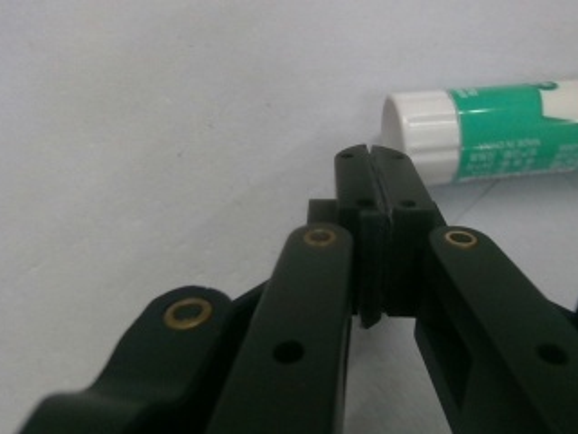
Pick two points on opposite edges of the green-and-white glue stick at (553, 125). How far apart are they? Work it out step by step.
True size ≈ 2.2 cm
Endpoints: (550, 83), (557, 170)
Size in pixels = √((557 − 550)² + (170 − 83)²) = 87 px
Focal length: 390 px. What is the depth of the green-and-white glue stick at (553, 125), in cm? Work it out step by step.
Distance = focal length × true size / size in pixels = 390 × 2.2 / 87 = 9.9 cm
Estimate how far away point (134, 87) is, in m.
0.114
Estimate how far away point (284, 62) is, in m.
0.118
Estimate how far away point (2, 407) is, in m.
0.093
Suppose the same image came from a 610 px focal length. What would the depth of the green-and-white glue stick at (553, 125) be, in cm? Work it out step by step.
Distance = focal length × true size / size in pixels = 610 × 2.2 / 87 = 15.4 cm
